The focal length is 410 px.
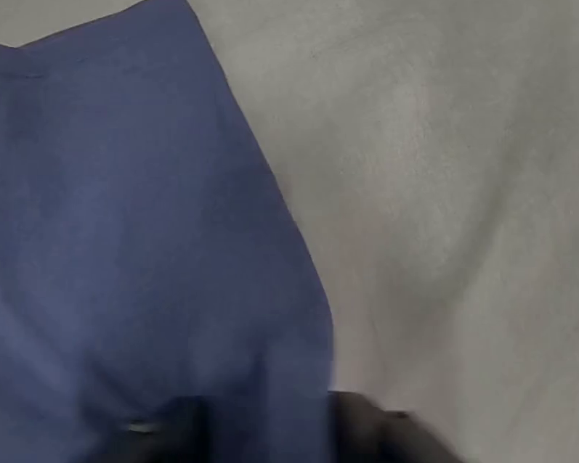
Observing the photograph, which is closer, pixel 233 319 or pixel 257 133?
pixel 233 319

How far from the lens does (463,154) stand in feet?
0.435

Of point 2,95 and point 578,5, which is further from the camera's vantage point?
point 578,5

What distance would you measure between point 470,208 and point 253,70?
91 millimetres

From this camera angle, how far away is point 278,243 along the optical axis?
0.121 m

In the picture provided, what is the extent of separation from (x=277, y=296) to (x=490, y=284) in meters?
0.064

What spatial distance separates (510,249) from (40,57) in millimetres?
202

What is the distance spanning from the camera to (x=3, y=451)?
0.094 meters

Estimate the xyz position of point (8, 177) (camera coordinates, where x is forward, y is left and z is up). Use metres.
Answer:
(0.126, 0.102, 0.019)

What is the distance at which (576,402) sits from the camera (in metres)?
0.102

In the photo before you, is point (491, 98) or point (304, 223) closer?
point (304, 223)

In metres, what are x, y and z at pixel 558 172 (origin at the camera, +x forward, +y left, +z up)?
(0.132, -0.100, 0.021)

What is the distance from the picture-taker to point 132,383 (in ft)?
0.352

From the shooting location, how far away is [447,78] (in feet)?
0.481

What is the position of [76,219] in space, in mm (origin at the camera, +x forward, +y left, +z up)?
(122, 69, 4)

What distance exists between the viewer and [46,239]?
0.393 ft

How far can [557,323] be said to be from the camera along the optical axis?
4.39 inches

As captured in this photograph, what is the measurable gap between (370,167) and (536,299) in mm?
68

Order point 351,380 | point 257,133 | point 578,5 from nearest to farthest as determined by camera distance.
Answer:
point 351,380 → point 257,133 → point 578,5

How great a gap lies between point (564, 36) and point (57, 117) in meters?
0.236

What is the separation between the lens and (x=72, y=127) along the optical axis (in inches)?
5.31

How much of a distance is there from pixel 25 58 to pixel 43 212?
0.281 ft

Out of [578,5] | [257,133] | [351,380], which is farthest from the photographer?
[578,5]
